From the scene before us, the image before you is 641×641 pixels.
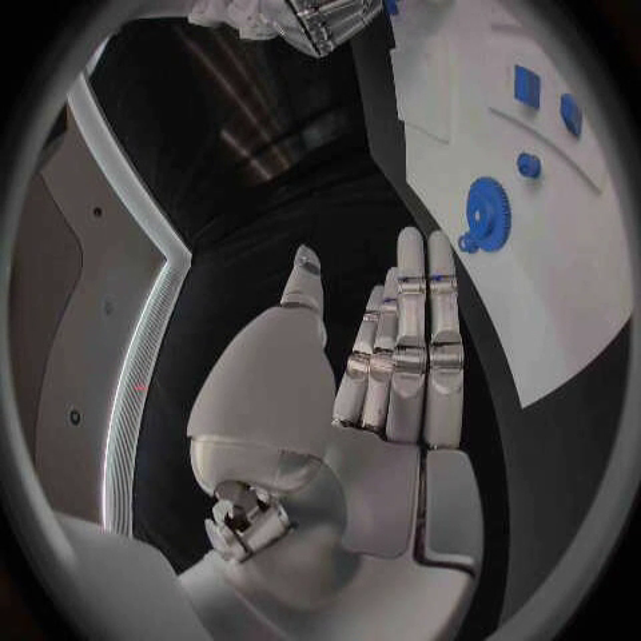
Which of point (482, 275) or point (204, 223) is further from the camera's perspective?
point (204, 223)

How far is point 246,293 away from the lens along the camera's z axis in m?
1.03

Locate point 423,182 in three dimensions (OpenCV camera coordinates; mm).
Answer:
(151, -165, 215)

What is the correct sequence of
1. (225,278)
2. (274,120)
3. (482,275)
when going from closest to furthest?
(482,275), (274,120), (225,278)

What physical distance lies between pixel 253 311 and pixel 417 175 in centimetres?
90.7

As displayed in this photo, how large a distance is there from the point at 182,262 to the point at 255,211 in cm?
99.5

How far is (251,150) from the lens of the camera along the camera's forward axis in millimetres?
957

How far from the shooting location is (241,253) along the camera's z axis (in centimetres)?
122.4

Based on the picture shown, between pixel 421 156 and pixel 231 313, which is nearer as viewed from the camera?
pixel 421 156

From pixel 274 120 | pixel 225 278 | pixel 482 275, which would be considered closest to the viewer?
pixel 482 275

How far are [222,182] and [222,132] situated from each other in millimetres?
336

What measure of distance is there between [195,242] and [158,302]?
617mm

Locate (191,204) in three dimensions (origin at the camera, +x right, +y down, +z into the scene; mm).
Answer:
(-1156, -828, 1253)

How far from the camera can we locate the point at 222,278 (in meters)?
1.22

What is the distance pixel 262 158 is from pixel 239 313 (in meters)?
0.84

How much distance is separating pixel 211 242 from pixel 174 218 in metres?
0.47

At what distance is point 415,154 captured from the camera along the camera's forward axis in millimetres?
206

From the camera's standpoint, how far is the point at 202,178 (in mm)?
1083

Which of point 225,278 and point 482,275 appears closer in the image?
point 482,275

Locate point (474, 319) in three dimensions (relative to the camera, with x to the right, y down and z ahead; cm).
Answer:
(20.4, -0.2, 19.3)

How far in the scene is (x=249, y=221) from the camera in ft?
4.36

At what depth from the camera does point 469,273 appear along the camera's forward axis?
0.577ft

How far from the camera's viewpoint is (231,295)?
1092mm
